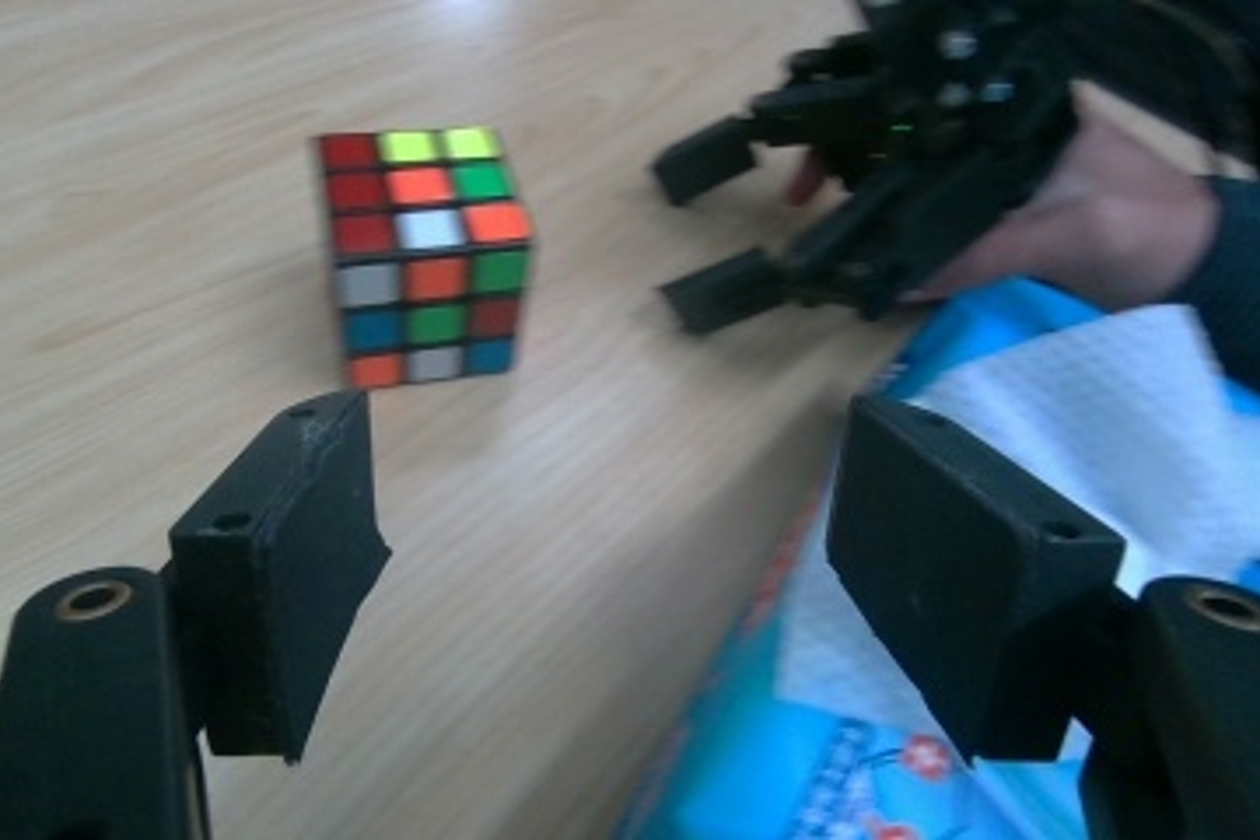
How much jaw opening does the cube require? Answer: ~0.053m
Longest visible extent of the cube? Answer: ~0.076m
